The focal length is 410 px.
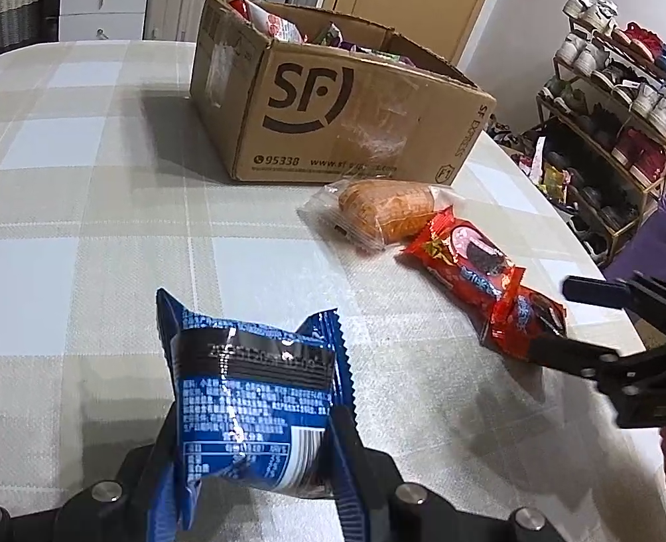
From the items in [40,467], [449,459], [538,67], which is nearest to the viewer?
[40,467]

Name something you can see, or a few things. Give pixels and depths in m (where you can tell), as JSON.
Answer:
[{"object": "blue snack packet", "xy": [249, 398], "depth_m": 0.097}, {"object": "cardboard box", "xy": [338, 113]}]

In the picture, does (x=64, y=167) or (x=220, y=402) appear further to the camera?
(x=64, y=167)

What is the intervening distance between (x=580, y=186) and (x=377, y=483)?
8.882 feet

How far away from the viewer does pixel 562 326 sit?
11.88 inches

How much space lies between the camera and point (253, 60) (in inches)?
9.98

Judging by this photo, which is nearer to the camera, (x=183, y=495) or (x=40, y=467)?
(x=183, y=495)

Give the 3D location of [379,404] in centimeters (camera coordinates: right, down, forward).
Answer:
(2.8, 7.7, 23.2)

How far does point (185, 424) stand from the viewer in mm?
88

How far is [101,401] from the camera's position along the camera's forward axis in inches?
6.65

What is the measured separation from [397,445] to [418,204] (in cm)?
19.1

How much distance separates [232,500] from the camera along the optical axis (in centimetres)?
16.3

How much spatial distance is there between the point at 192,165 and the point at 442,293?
0.231 meters

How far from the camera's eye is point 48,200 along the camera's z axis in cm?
24.6

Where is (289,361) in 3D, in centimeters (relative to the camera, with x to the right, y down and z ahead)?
(-1.2, 2.4, 11.0)

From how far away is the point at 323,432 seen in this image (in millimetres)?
104

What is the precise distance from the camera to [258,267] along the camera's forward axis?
27.2cm

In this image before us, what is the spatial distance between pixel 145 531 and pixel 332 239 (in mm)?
273
